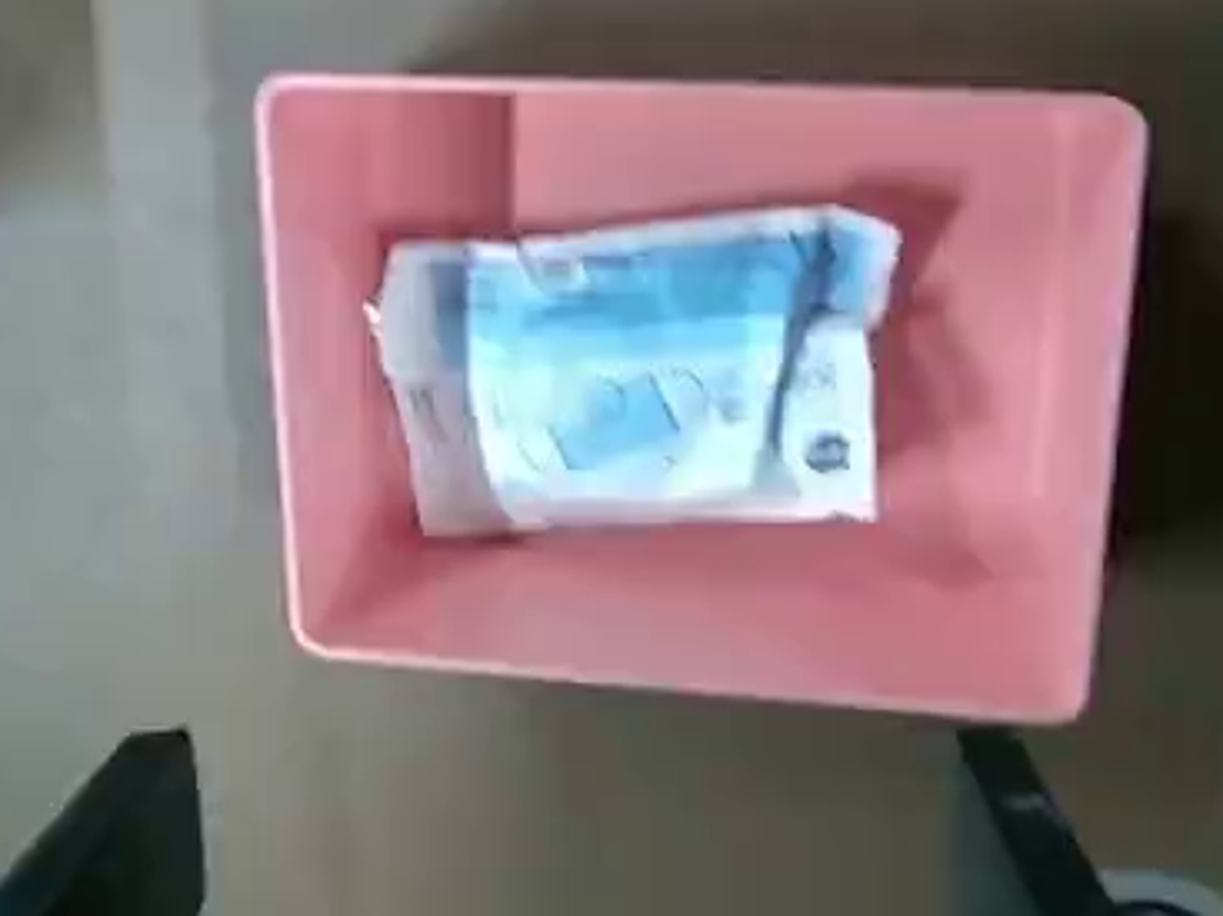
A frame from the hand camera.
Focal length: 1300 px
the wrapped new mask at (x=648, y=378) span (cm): 22.1
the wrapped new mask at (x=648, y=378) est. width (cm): 14.1
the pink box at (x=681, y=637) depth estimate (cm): 54.5
